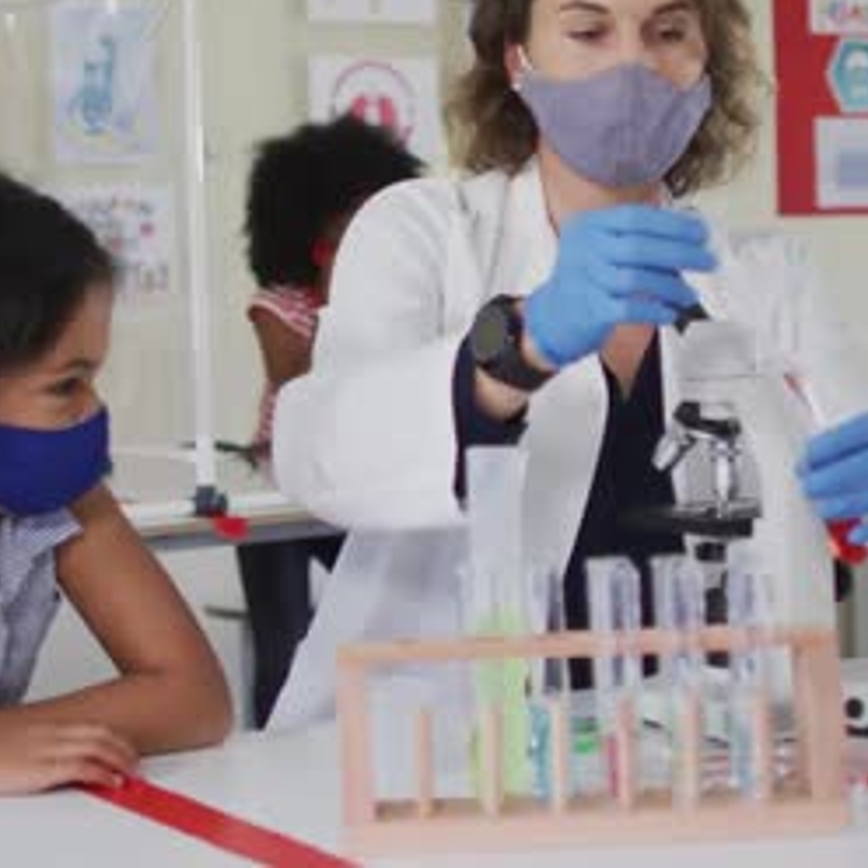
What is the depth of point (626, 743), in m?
1.441
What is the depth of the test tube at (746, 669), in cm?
147.1
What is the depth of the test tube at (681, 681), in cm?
146.8
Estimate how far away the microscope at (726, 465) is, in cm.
165.7
